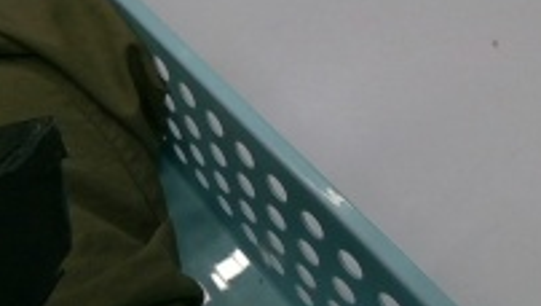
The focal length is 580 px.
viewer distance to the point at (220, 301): 22 centimeters.
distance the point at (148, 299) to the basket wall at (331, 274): 5 centimeters.
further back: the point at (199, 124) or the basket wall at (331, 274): The point at (199, 124).
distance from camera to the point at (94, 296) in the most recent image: 14 centimeters.
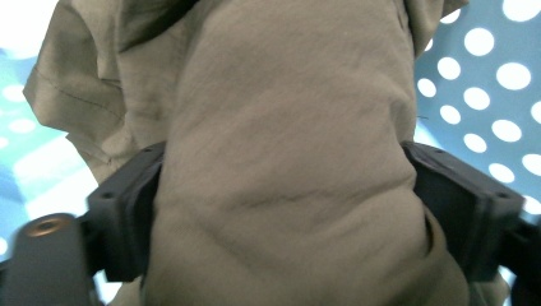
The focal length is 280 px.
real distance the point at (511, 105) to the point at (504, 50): 2 centimeters.
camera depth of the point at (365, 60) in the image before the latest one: 28 centimeters.
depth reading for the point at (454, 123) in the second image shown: 12 centimeters.
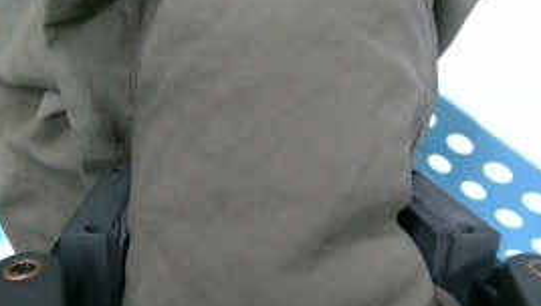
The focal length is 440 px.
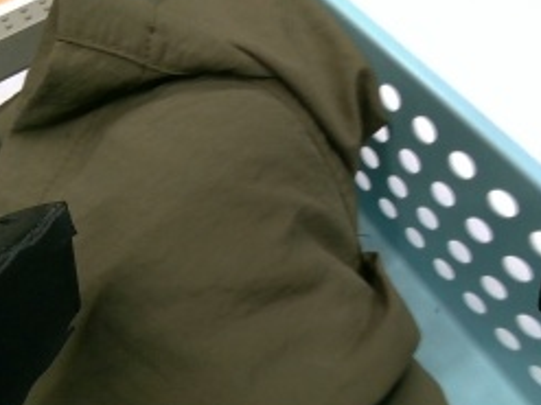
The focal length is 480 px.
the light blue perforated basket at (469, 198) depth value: 14 centimeters.
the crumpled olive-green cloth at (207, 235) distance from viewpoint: 11 centimeters.
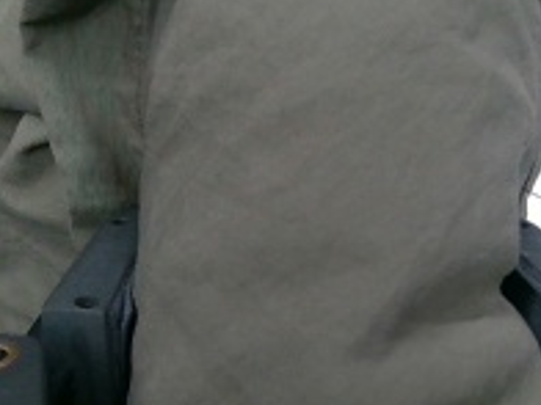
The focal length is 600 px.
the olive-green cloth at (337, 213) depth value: 7 centimeters.
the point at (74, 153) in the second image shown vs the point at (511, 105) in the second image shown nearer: The point at (511, 105) in the second image shown.
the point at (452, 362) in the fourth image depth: 17 centimeters.
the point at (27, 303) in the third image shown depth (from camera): 6 centimeters.
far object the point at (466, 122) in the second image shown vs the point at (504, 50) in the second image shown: The point at (466, 122) in the second image shown.
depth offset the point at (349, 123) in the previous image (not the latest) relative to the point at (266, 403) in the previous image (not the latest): 5 centimeters.
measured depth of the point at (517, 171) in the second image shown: 10 centimeters.
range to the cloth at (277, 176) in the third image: 7 centimeters.
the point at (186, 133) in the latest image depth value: 8 centimeters.
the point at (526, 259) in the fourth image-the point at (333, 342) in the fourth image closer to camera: The point at (333, 342) in the fourth image.
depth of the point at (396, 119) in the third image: 7 centimeters.
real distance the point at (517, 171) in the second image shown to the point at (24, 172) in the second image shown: 23 centimeters.
